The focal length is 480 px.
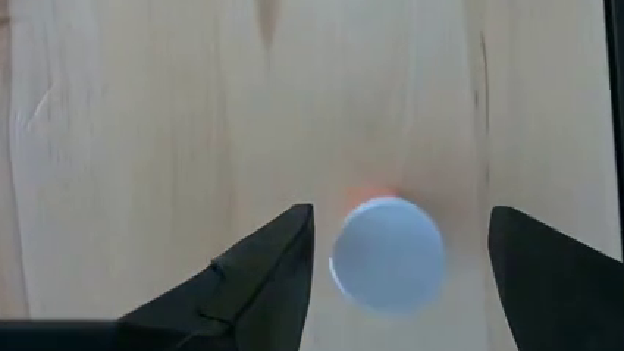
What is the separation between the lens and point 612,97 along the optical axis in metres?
0.164

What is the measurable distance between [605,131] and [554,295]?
120 mm

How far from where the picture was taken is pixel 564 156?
167mm

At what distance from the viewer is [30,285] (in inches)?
7.31

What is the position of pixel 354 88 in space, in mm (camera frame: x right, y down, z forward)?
(16, -32, 171)

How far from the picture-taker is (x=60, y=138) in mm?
180

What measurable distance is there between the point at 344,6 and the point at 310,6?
1.2 centimetres

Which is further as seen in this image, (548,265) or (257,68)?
(257,68)

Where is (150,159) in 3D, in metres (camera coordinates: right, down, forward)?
(-0.057, -0.006, 0.179)

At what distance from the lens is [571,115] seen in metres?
0.166

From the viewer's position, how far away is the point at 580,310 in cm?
6.8

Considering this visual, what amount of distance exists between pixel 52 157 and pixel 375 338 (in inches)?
5.28

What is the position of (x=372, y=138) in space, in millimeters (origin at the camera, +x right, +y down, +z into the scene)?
(22, -13, 172)

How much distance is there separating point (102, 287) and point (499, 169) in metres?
0.151

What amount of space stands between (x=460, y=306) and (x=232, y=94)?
0.375 feet

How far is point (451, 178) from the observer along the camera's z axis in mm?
171

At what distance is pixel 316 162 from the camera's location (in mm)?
174

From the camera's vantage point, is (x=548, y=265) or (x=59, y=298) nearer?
(x=548, y=265)

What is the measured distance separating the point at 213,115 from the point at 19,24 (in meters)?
0.075

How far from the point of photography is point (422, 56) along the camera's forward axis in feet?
0.551
